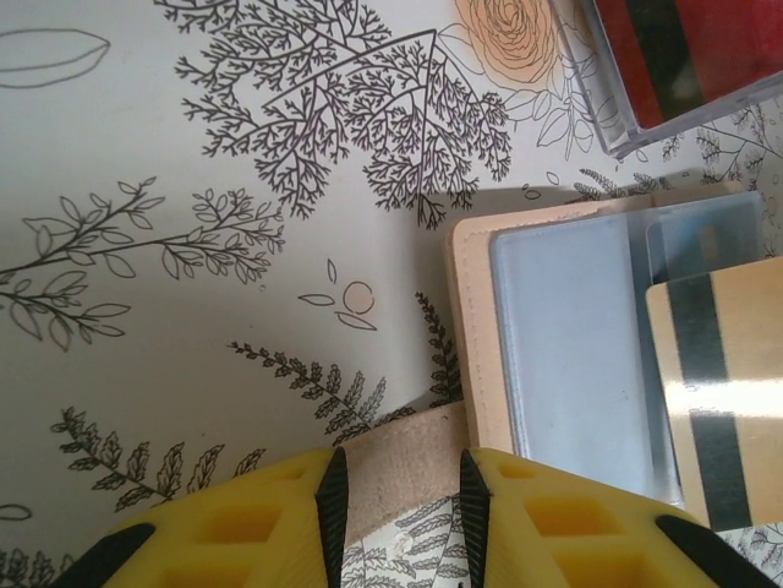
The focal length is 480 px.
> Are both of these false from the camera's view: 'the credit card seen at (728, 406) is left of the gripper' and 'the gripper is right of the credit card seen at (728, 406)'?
Yes
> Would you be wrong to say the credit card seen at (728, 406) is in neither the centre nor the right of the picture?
Yes
